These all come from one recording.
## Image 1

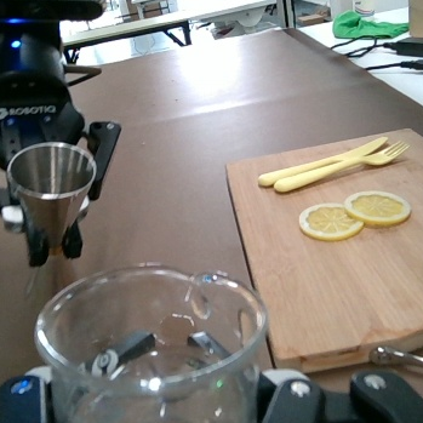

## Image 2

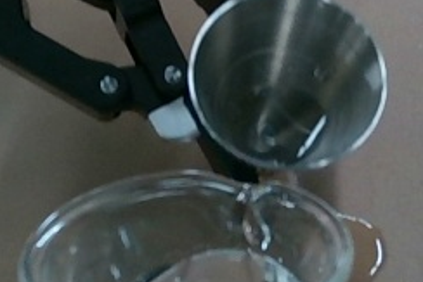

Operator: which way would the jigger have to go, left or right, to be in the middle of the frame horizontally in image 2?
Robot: left
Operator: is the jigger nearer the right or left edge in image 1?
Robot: left
